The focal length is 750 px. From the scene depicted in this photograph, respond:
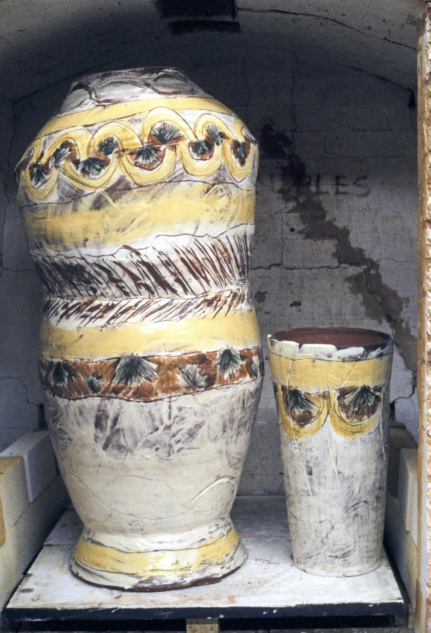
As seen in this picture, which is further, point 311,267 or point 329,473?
point 311,267

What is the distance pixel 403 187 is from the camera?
3.22 metres

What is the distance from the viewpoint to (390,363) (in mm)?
2492

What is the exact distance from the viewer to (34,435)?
3090mm

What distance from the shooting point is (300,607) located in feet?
7.67

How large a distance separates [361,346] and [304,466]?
44 cm

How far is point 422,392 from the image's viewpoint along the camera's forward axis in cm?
220

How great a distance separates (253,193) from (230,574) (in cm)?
128

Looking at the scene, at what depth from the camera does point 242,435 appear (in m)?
2.52

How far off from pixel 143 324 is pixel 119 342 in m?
0.09

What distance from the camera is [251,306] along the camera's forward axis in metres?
2.60

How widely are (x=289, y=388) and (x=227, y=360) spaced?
23 cm

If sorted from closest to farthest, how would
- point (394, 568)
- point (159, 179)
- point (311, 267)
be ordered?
point (159, 179), point (394, 568), point (311, 267)

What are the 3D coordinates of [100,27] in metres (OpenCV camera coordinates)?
(-0.42, -1.05, 2.75)

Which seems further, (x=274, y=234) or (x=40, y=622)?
(x=274, y=234)

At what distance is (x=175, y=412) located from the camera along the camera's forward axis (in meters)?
2.35

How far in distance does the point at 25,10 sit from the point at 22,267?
118 centimetres

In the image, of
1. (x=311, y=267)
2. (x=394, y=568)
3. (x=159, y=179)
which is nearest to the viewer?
(x=159, y=179)

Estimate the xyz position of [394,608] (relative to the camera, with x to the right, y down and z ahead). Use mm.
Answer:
(557, 909, 2344)

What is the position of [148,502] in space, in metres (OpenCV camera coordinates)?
(-0.22, 0.60, 2.42)

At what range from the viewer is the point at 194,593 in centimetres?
241

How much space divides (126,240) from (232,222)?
353mm

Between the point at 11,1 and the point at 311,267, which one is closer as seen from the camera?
the point at 11,1
